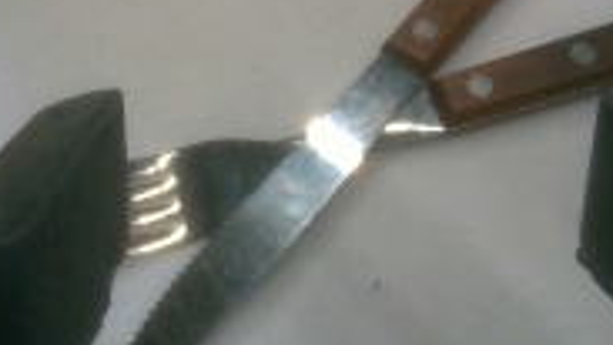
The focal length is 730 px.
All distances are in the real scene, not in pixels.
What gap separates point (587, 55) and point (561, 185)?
0.03 metres

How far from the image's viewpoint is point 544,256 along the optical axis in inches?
6.60

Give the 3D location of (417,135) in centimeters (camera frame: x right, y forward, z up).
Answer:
(2.7, 17.7, 0.9)

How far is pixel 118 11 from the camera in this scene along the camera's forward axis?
0.656 ft

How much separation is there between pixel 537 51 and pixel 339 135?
0.174 ft

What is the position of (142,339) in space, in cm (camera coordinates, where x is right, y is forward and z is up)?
(-3.6, 16.1, -3.6)

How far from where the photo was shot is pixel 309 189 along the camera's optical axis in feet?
0.56

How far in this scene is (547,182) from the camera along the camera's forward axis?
0.570 feet

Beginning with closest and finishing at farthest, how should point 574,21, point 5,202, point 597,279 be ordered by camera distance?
point 5,202
point 597,279
point 574,21

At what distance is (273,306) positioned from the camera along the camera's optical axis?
16.7 cm

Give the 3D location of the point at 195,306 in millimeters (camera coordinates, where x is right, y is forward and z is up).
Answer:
(-24, 163, -29)

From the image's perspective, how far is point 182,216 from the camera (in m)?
0.17

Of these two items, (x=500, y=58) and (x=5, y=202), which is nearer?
(x=5, y=202)

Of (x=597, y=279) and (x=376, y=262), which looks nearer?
(x=597, y=279)

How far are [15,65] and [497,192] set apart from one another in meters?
0.13

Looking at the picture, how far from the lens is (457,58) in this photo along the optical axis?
0.19m

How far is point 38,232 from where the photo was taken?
0.07 meters

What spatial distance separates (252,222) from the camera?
0.17 metres

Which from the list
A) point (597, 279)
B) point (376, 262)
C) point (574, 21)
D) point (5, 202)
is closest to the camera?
point (5, 202)

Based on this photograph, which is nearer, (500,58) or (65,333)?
(65,333)

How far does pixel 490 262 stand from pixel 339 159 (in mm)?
41

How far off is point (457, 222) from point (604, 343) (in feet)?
0.13

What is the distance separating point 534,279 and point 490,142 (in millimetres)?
34
